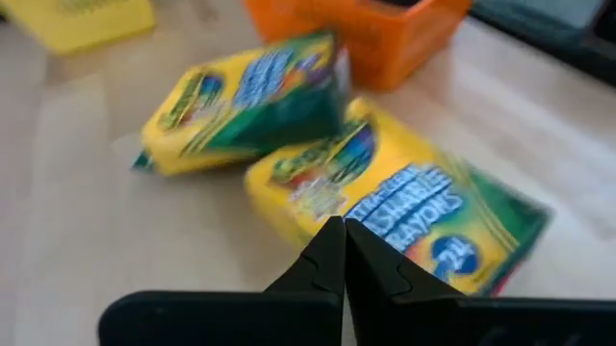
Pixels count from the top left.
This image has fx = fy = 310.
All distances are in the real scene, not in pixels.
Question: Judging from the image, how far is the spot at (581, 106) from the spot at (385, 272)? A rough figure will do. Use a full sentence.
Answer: The distance separating the spot at (581, 106) and the spot at (385, 272) is roughly 0.19 meters.

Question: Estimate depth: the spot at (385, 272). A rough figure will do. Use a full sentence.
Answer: The camera sees the spot at (385, 272) at a depth of 0.07 meters.

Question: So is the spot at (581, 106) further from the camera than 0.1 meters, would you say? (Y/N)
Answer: Y

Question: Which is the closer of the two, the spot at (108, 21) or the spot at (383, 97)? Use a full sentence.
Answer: Of the spot at (108, 21) and the spot at (383, 97), the camera is closer to the spot at (383, 97).

